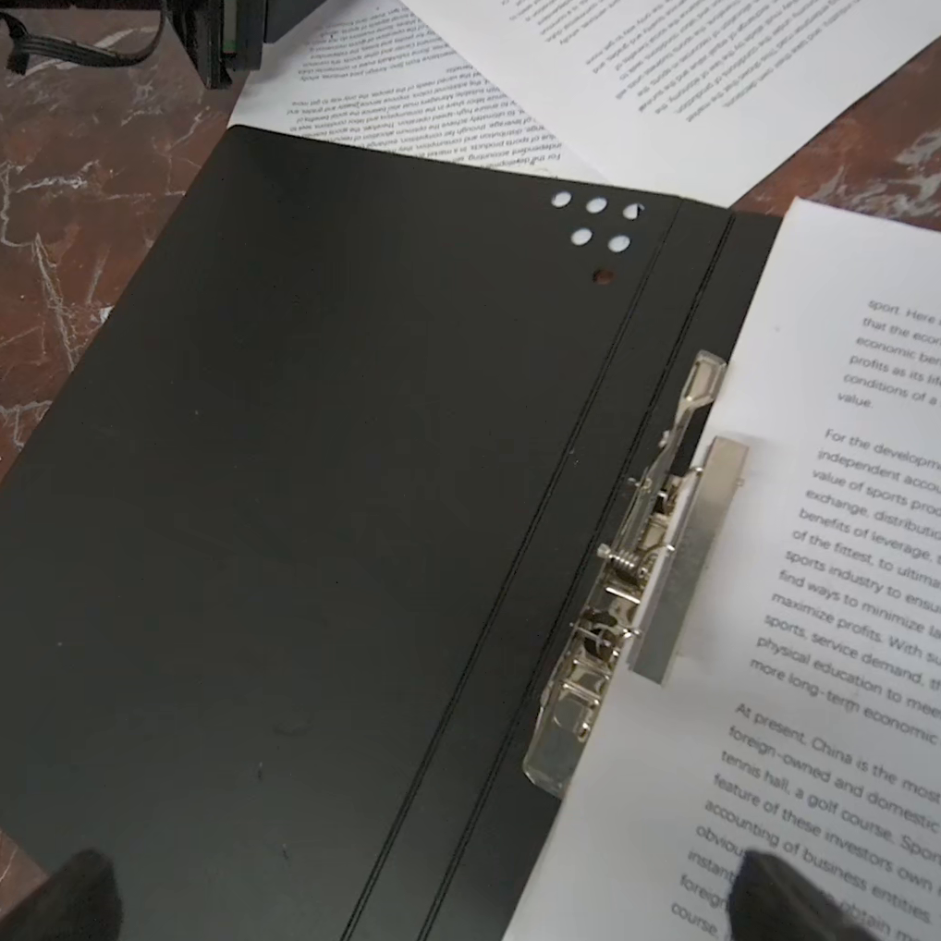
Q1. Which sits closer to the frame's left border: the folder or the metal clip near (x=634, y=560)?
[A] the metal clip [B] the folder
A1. [B]

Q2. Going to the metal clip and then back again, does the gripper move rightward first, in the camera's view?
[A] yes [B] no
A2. [A]

